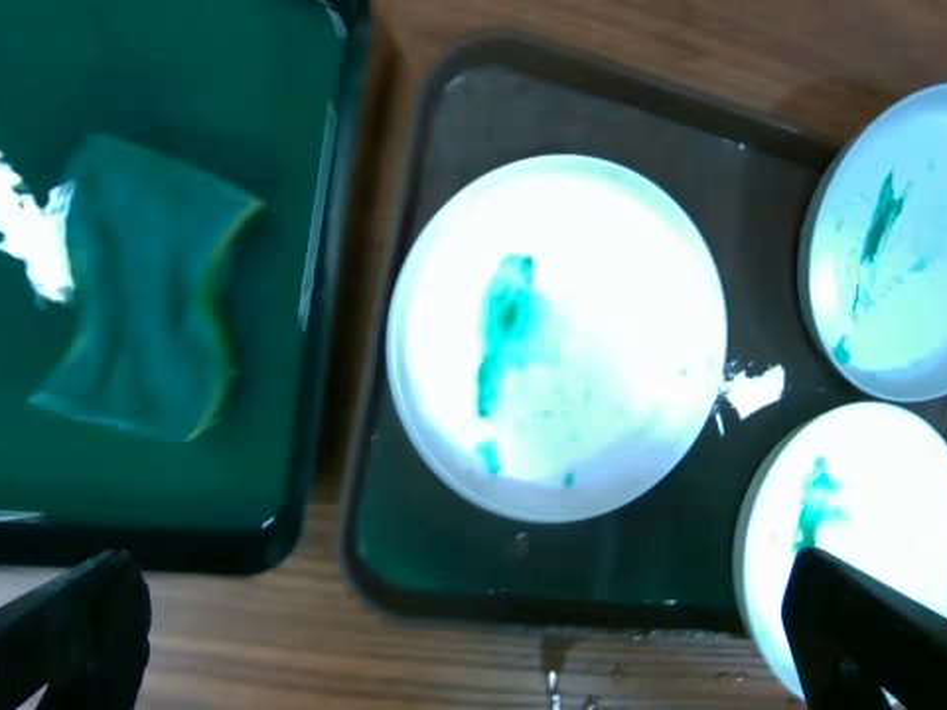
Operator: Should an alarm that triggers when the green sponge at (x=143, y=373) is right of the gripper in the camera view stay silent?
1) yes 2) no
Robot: 1)
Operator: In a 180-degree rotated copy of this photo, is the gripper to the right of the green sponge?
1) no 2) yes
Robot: 1)
